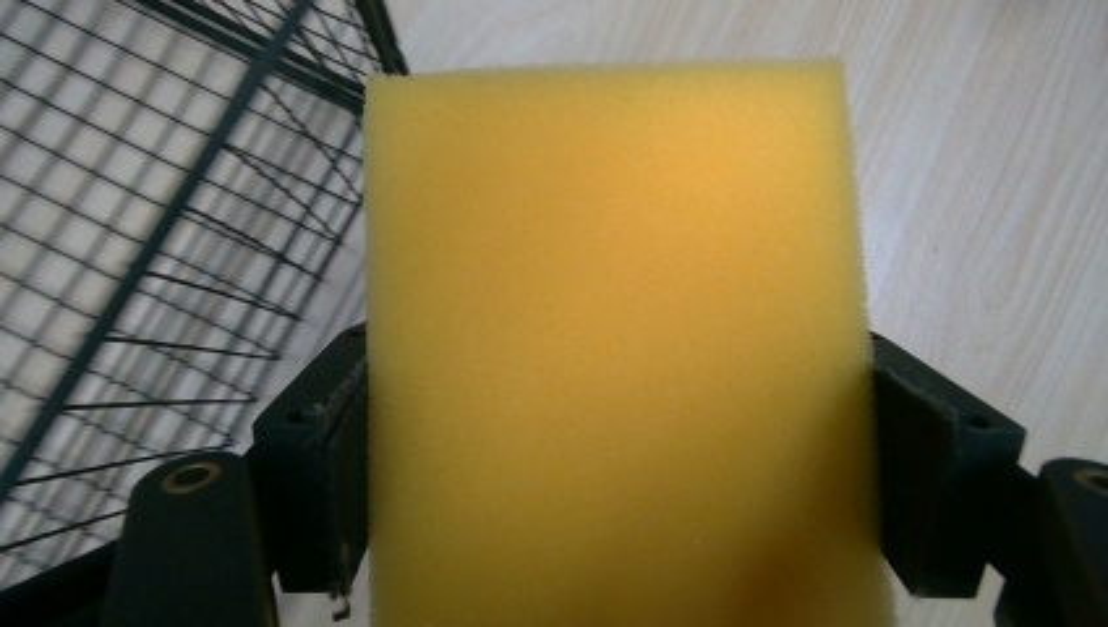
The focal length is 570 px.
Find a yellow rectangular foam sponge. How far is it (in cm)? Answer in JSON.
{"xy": [620, 450], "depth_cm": 7.4}
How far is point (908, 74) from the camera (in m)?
0.191
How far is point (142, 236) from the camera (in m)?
0.172
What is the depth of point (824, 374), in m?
0.076
